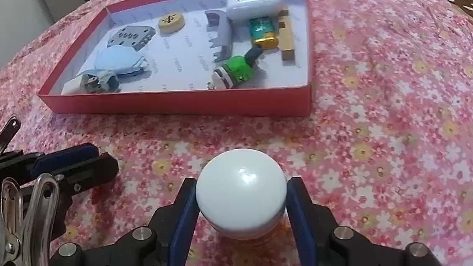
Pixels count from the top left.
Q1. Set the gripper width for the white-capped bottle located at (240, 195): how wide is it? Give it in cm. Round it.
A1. About 4 centimeters across.

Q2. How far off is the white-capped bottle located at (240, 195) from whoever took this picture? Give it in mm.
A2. I'd say 103 millimeters.

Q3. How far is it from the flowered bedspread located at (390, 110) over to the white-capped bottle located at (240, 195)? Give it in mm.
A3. That's roughly 126 millimeters.

